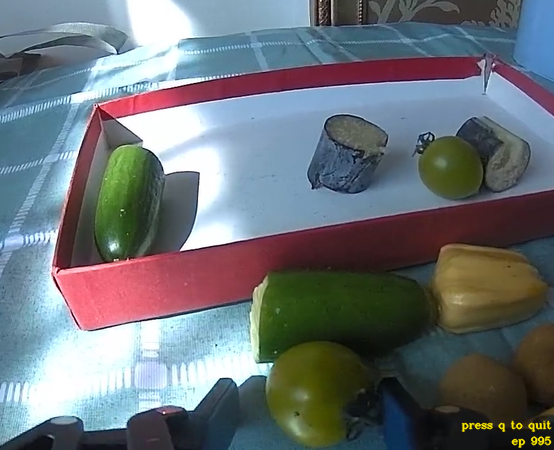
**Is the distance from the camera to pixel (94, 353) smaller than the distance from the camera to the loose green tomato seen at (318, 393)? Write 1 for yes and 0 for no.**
0

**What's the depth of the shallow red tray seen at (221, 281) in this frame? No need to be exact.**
~8 in

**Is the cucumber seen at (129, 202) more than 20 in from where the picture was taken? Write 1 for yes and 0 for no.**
0

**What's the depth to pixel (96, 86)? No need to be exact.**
~18 in

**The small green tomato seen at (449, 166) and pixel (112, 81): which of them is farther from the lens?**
pixel (112, 81)

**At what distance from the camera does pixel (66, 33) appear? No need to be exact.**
~20 in

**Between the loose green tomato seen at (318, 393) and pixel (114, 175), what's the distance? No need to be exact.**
~6 in

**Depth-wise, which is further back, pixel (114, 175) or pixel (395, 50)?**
pixel (395, 50)

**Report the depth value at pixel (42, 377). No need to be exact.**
~7 in

